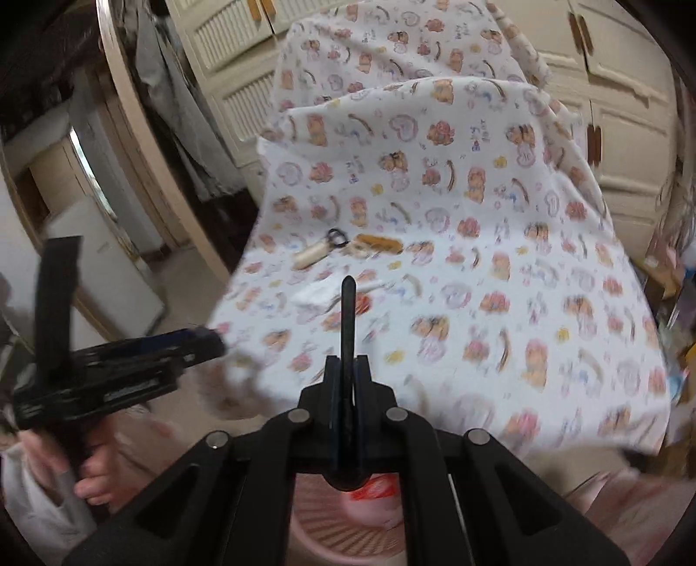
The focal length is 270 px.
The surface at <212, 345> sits 18.6 centimeters from the camera.
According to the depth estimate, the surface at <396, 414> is 7.5 centimeters from the camera.
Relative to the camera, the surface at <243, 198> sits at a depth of 89.1 centimeters.
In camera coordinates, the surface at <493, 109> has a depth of 20.9 centimeters.
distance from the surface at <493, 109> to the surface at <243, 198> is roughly 88.4 centimeters
